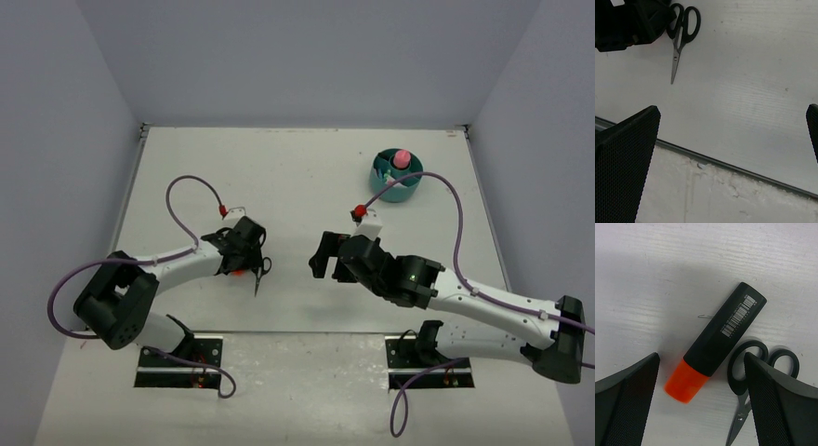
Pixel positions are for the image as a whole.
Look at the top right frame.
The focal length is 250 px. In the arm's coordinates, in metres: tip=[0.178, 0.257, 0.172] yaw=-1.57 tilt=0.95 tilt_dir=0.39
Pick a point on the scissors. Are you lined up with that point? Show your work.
Scissors: at (679, 37)
Where the gripper would land if lowered straight down: (799, 88)
Offset right in the picture ≈ -0.172 m
Offset up in the picture ≈ 0.069 m
Picture right, in the arm's axes = (cos(yaw), sin(yaw)) = (cos(-1.57), sin(-1.57)) = (0.001, -1.000)
Picture up, in the arm's axes = (-sin(yaw), cos(yaw)) = (1.000, 0.001)
Move = offset right × picture right + offset up × picture up = -0.172 × (0.001, -1.000) + 0.069 × (1.000, 0.001) = (0.069, 0.172) m
Target = tip + move = (0.178, 0.257) + (0.069, 0.172) = (0.247, 0.429) m
Distance to move = √(0.069² + 0.172²) = 0.185 m
Lined up (within 0.02 m)? 0.185 ≥ 0.02, so no
